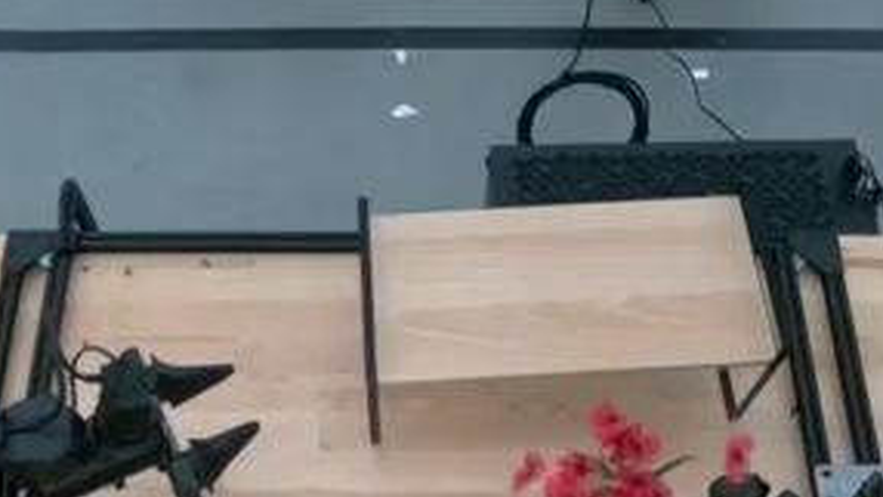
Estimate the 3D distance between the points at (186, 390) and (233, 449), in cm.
9.5
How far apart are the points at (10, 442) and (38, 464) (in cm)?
2.8
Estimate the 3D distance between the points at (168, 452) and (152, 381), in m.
0.082
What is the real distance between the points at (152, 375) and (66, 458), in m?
0.143
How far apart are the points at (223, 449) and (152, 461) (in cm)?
6.9
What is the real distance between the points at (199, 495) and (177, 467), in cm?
3.1
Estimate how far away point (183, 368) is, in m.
0.950
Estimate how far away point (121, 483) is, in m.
0.921
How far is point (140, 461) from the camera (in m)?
0.901
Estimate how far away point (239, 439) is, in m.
0.908
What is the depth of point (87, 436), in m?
0.892
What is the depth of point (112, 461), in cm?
89.0
